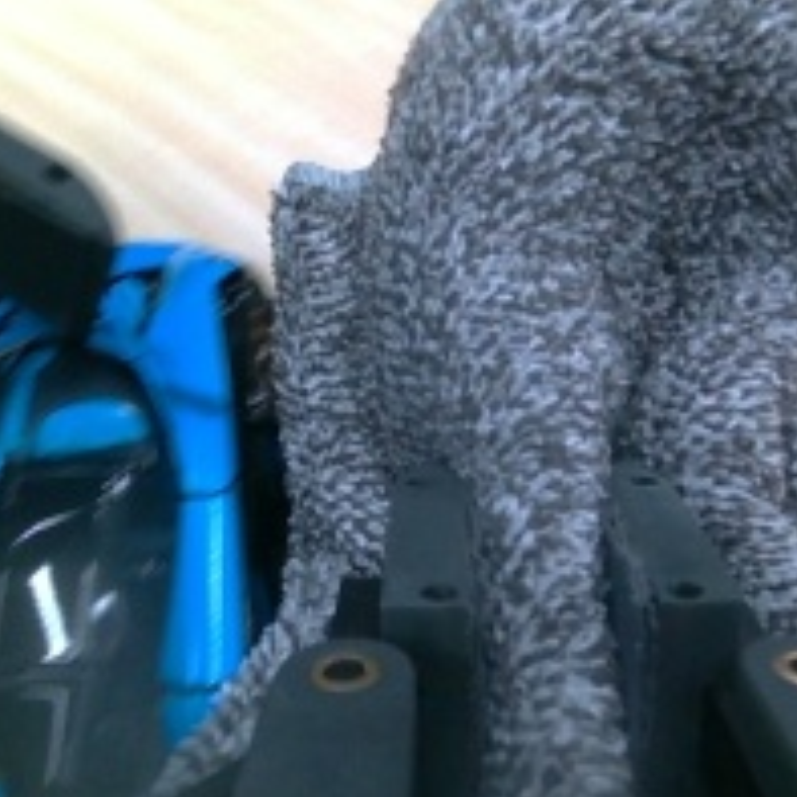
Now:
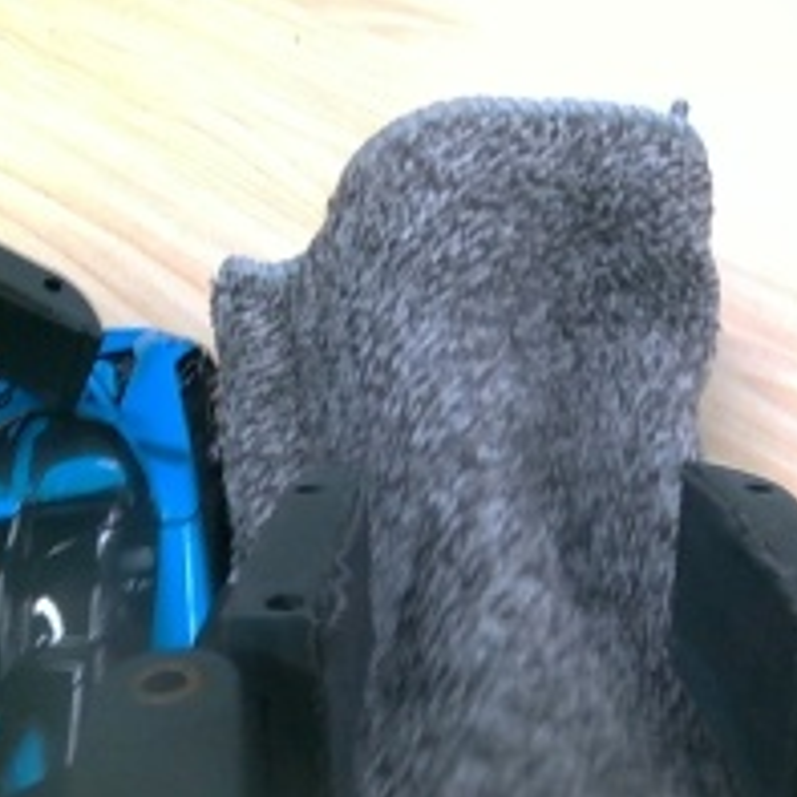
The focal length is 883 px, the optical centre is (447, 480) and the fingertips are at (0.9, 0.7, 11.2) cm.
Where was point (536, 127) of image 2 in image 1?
out of view
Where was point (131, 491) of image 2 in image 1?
[149, 449]
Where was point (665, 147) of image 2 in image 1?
out of view
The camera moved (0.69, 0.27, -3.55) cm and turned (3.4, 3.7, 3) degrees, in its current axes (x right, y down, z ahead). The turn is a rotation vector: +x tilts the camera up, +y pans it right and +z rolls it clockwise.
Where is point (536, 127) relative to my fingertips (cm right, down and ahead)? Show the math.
Match in image 1: out of view, so can't triangulate
Depth: about 13.0 cm
Right of the camera = (x - centre x) * depth / focal length = (536 - 447) * 13.0 / 883 = 1.3 cm
Down from the camera = (y - centre y) * depth / focal length = (127 - 480) * 13.0 / 883 = -5.2 cm
From the fingertips = (right, down, depth) - fingertips = (1.3, -5.2, 13.0) - (0.9, 0.7, 11.2) = (0.4, -5.9, 1.8) cm
Would the fingertips close on that exact spot? no
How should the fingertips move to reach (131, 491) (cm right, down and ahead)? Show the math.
Match in image 1: (149, 449)
Lens distortion: small
With the camera's turn undone = (149, 449) rotated by (-3.4, -3.7, -3) degrees = (84, 519)
Shift in x = 84 - 131 = -47 px
Pixels from centre = 84 - 447 = -363 px
Depth = (focal length * move right - pixels from centre * move ahead) / shift = (883 * 0.69 - (-363) * (-3.55)) / (-47) = (609.27 - 1288.65) / (-47) = -679.38 / (-47) = 14.5 cm
Right of the camera = (x - centre x) * depth / focal length = (131 - 447) * 14.5 / 883 = -5.2 cm
Down from the camera = (y - centre y) * depth / focal length = (491 - 480) * 14.5 / 883 = 0.2 cm
From the fingertips = (right, down, depth) - fingertips = (-5.2, 0.2, 14.5) - (0.9, 0.7, 11.2) = (-6.1, -0.5, 3.3) cm
Would the fingertips close on that exact spot? no
